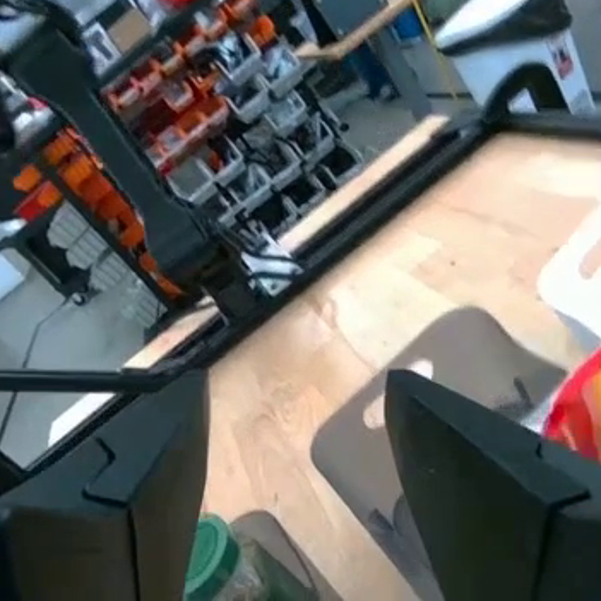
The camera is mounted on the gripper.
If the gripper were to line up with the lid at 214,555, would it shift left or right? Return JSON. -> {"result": "left"}
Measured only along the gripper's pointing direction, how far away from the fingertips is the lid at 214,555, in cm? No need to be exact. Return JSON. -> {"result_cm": 12}
